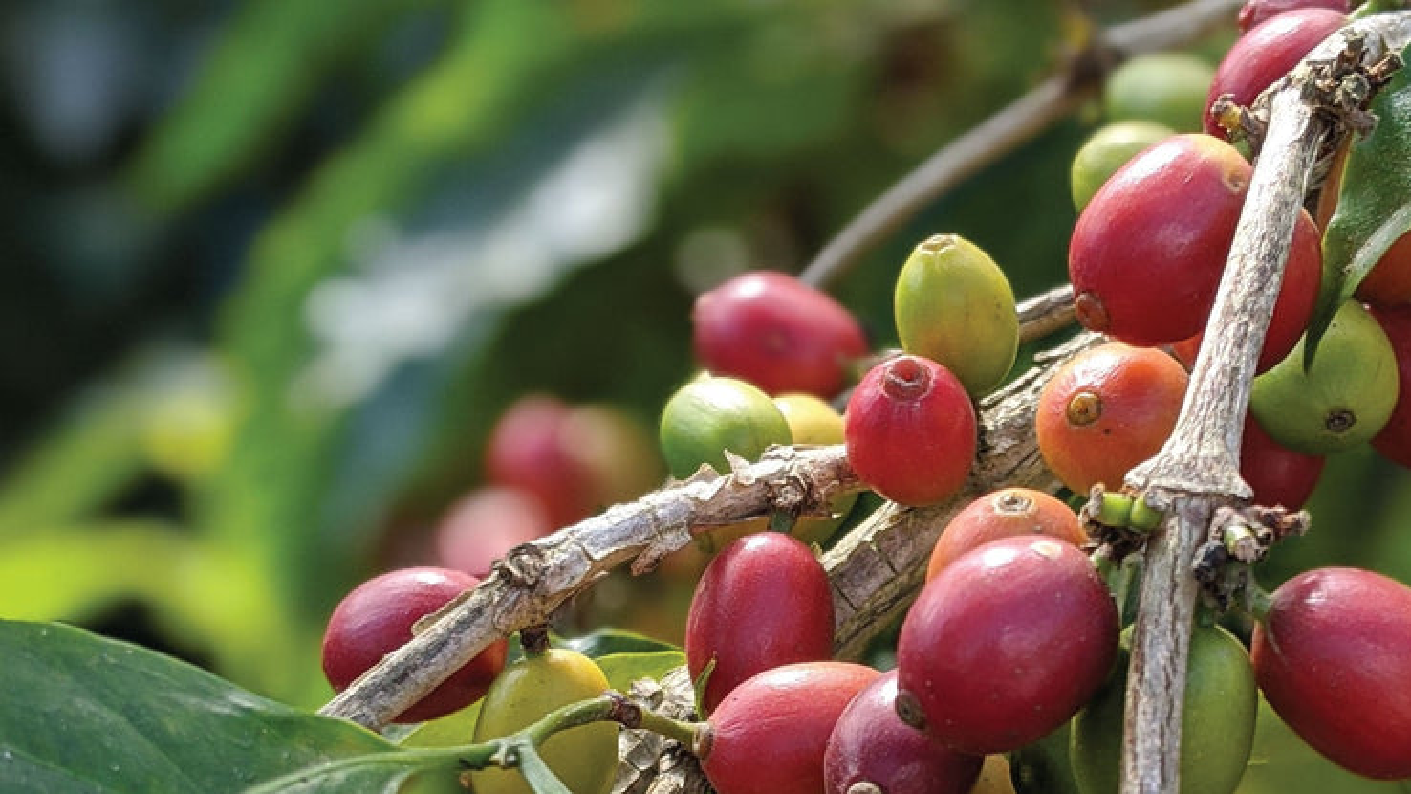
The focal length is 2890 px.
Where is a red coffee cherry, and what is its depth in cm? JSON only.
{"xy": [1178, 249], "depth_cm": 21.8}
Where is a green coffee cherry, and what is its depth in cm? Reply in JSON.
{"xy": [1199, 731], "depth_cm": 19.9}
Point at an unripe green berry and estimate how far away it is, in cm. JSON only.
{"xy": [958, 310], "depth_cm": 23.4}
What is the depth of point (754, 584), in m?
0.222
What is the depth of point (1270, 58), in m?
0.235
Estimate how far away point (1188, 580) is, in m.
0.197
